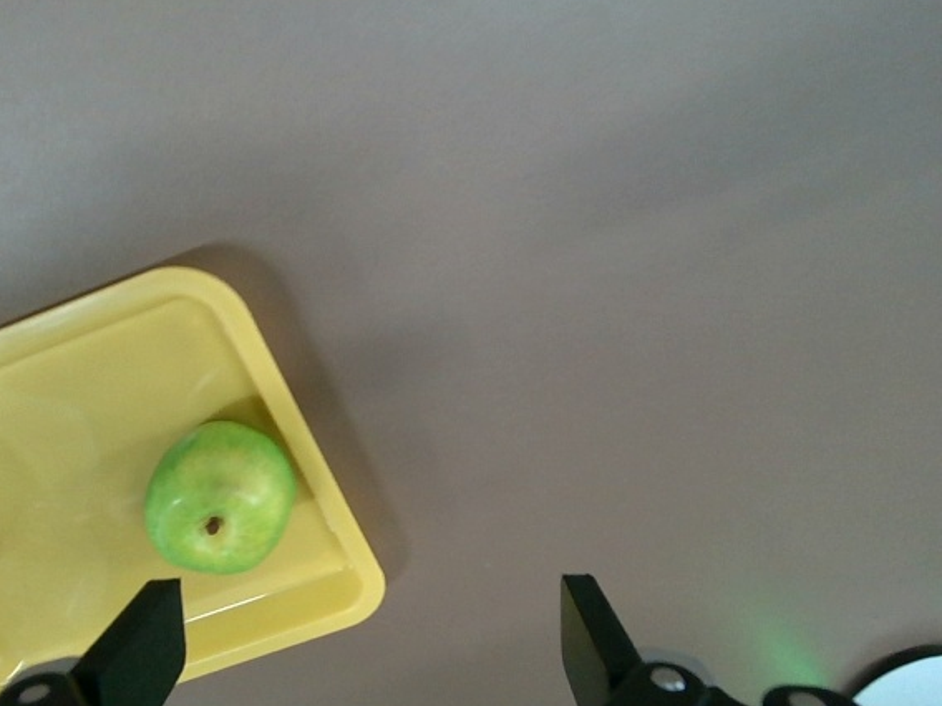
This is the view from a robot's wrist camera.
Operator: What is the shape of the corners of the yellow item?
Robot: Rounded
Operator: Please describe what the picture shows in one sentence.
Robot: The picture shows a green apple in a yellow tray on a plain grey surface, with the dark fingers of a gripper visible along the bottom edge.
Operator: How far left or right of the fingertips is the apple at (221, 496)?
Robot: 8.6cm to the left.
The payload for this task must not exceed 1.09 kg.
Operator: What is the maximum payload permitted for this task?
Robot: 1.09 kg
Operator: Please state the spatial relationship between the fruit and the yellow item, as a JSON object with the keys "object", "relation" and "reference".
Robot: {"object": "green apple", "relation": "in", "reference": "yellow tray"}
Operator: how far in front of the tool tip is the apple at (221, 496), along the approach
Robot: 16.0cm.
